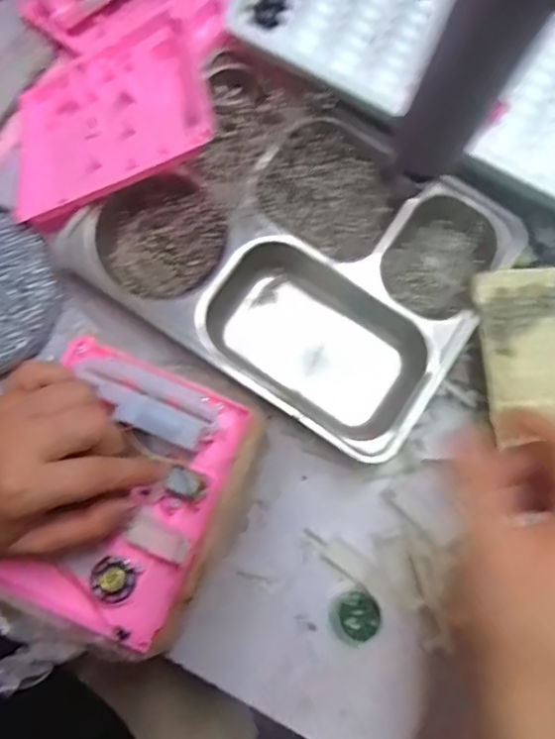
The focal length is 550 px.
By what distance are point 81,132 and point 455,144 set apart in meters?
0.308

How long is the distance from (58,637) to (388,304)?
30.9 cm

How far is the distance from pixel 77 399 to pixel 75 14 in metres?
0.339

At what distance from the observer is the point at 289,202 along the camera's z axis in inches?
16.62

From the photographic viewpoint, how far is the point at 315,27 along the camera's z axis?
0.408 m

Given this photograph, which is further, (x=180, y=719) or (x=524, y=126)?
(x=180, y=719)

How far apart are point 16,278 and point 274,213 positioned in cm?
19.7

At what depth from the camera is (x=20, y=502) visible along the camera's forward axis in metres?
0.283

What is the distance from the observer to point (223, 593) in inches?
15.26

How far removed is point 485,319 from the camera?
389 millimetres

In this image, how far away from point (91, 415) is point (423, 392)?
0.217 metres

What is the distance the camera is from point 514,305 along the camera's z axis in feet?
1.280

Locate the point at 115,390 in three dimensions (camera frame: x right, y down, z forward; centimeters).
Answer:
(-10.4, 1.4, 35.6)

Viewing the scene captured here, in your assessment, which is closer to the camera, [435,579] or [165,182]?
[435,579]

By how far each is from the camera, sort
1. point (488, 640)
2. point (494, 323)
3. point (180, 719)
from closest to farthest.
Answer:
point (488, 640), point (494, 323), point (180, 719)

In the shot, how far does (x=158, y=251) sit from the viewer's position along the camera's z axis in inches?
16.29

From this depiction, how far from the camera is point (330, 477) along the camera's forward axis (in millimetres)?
408

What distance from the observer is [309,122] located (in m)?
0.423

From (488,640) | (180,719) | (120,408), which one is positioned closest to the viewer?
(488,640)

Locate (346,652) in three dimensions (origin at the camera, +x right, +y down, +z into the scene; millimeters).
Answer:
(47, 193, 377)

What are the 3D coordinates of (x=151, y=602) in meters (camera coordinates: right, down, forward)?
(-0.080, 0.147, 0.350)

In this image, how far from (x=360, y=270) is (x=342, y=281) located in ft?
0.052
